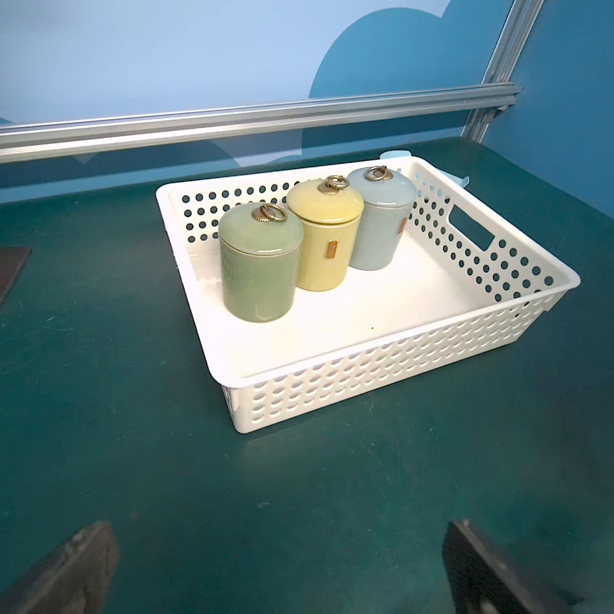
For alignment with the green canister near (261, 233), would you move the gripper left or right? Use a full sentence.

The green canister near (261, 233) lies to the gripper's left.

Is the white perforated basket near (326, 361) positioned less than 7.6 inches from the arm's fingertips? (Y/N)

Y

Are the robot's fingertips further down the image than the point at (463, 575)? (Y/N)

N.

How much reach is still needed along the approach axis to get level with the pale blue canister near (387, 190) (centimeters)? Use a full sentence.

The axial distance from the jaws to the pale blue canister near (387, 190) is 31.9 centimeters.

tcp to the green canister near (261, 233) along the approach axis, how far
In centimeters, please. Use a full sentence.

The approach-axis offset between the TCP and the green canister near (261, 233) is 24.1 centimeters.

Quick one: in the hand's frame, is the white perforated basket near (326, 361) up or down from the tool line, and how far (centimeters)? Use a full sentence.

The gripper's vertical error to the white perforated basket near (326, 361), expressed in its own frame, is 3.7 centimeters down.

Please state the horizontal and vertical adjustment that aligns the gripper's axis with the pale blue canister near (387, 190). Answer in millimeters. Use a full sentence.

The sideways and vertical offset from the gripper's axis to the pale blue canister near (387, 190) is 112 millimeters right and 50 millimeters up.

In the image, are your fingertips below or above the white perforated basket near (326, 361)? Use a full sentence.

In the image, the fingertips are below the white perforated basket near (326, 361).

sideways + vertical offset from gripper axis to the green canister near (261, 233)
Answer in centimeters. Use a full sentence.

To center the green canister near (261, 233) on the tool axis, the gripper moves 1.6 centimeters left and 2.5 centimeters up.

